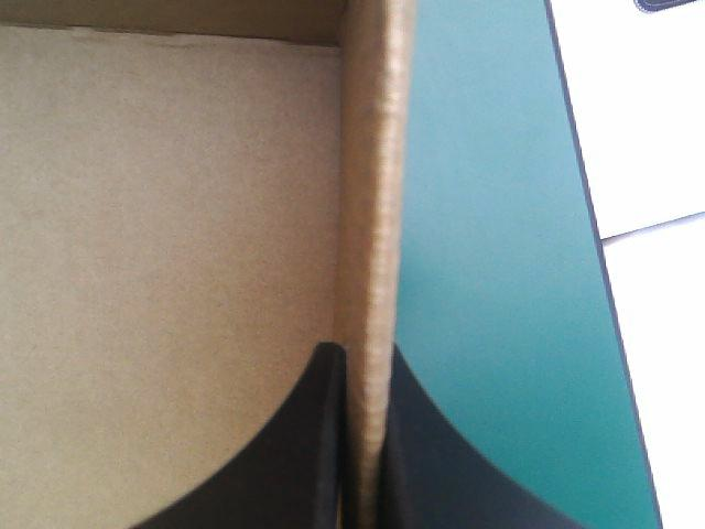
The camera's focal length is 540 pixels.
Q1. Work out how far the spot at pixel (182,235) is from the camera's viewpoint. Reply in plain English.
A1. The spot at pixel (182,235) sits 16.9 centimetres from the camera.

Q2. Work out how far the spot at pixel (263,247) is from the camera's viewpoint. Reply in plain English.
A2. The spot at pixel (263,247) sits 17.0 centimetres from the camera.

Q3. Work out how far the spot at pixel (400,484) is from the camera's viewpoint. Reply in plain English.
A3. The spot at pixel (400,484) sits 6.9 centimetres from the camera.

